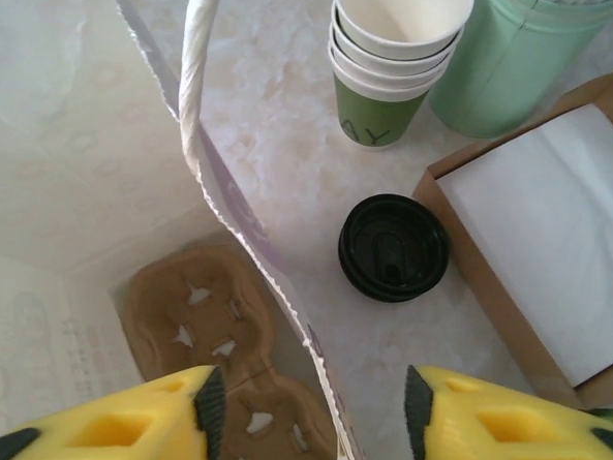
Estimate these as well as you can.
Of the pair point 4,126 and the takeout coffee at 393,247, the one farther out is the takeout coffee at 393,247.
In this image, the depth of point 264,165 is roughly 39.2 centimetres.
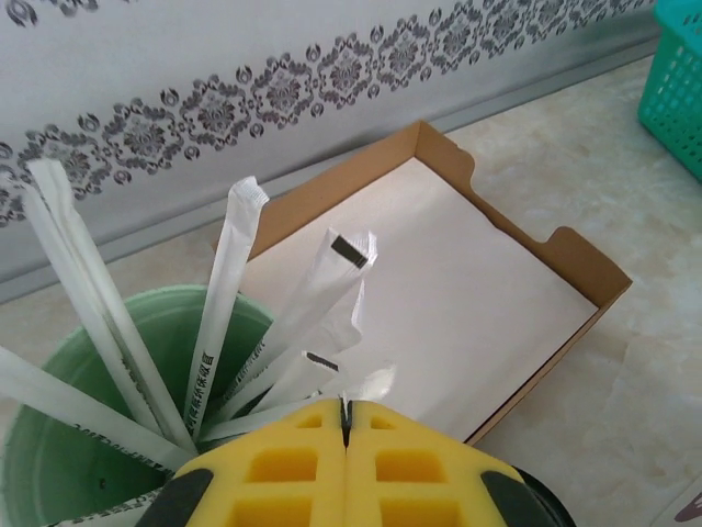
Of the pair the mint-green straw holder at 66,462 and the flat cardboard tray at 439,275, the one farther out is the flat cardboard tray.
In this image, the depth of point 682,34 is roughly 35.4 centimetres.
